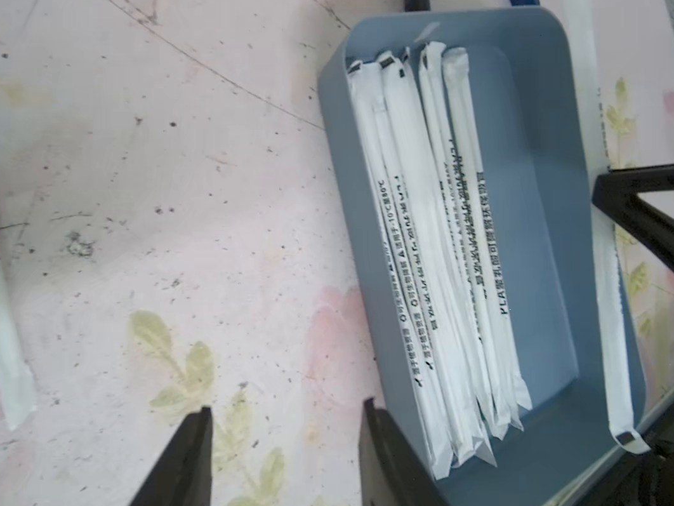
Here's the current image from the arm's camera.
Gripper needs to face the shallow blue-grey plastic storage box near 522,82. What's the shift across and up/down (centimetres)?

right: 17.3cm, up: 1.7cm

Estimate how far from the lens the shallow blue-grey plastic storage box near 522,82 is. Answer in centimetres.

31.5cm

